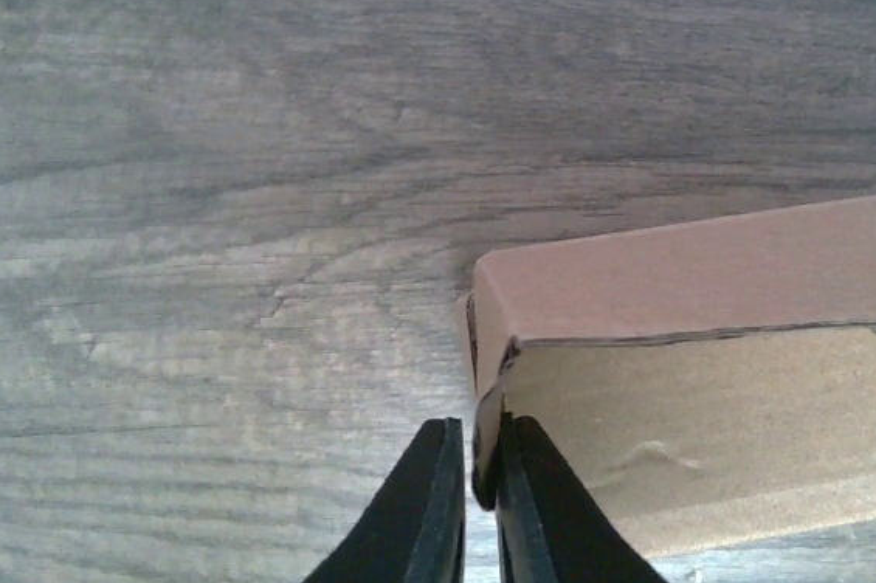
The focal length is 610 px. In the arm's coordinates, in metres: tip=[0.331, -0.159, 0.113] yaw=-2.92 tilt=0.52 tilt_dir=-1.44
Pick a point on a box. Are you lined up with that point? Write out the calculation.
Box: pixel (744, 377)
Spot straight below the gripper: (466, 363)
Gap right in the picture ≈ 0.049 m
Gap up in the picture ≈ 0.008 m, ignoring height (the point only appears below the landing spot because of the viewpoint)
Picture right, in the arm's axes = (cos(yaw), sin(yaw)) = (cos(-2.92), sin(-2.92)) = (-0.976, -0.220)
Picture up, in the arm's axes = (-sin(yaw), cos(yaw)) = (0.220, -0.976)
Move = gap right * picture right + gap up * picture up = 0.049 * (-0.976, -0.220) + 0.008 * (0.220, -0.976) = (-0.046, -0.019) m
Goal = tip + move = (0.331, -0.159) + (-0.046, -0.019) = (0.285, -0.178) m
Length of the move = sqrt((-0.046)^2 + (-0.019)^2) = 0.050 m
Lined up (within 0.02 m)? 0.050 >= 0.02, so no
